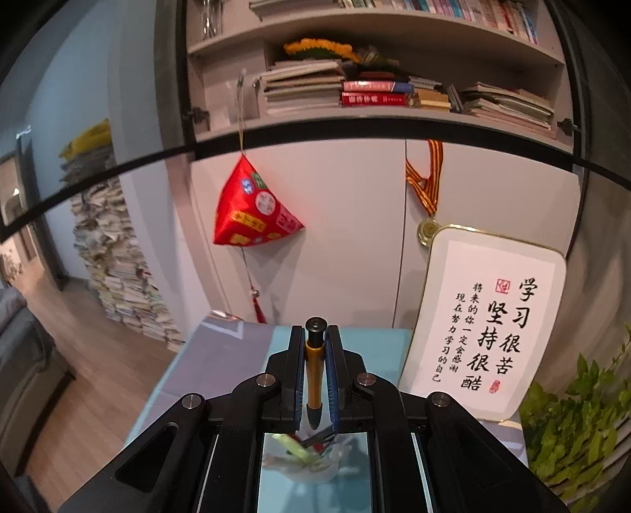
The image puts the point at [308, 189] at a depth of 50.8 cm.
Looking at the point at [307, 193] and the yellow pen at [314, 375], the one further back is the point at [307, 193].
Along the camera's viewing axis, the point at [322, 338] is 11.3 cm out.
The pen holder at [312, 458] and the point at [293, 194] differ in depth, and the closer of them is the pen holder at [312, 458].
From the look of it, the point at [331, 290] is 64.0 cm from the camera.
